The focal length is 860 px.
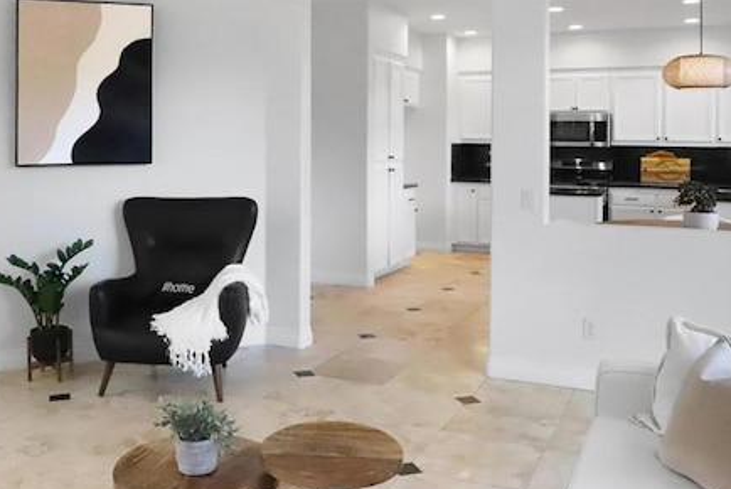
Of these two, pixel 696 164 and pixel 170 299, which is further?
pixel 696 164

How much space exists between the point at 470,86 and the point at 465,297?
11.9 ft

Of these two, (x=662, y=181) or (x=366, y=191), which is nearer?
(x=366, y=191)

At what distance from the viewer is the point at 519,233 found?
481 cm

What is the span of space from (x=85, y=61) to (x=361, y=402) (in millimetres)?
2550

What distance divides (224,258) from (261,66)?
1.37 meters

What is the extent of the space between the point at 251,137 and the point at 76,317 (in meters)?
1.59

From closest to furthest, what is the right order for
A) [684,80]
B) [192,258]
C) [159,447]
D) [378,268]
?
[159,447] < [192,258] < [684,80] < [378,268]

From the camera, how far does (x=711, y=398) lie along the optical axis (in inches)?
88.8

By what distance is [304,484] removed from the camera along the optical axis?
7.43 feet

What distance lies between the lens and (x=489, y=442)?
3863mm

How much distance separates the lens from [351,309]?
6.89 meters

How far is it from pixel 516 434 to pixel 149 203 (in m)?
2.52

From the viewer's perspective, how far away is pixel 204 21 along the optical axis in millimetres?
5408

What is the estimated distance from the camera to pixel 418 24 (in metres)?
9.12

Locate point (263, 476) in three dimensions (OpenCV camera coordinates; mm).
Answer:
(-282, 642, 2356)

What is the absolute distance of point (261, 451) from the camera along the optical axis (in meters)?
2.49

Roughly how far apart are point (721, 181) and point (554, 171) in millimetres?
1727

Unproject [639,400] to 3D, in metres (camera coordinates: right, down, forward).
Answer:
(0.88, 0.50, 2.82)

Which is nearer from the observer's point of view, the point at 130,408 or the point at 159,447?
the point at 159,447

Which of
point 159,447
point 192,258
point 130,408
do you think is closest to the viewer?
point 159,447

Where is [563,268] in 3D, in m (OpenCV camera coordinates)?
(1.07, 0.13, 4.76)

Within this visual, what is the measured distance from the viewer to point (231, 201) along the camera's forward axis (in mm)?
5071
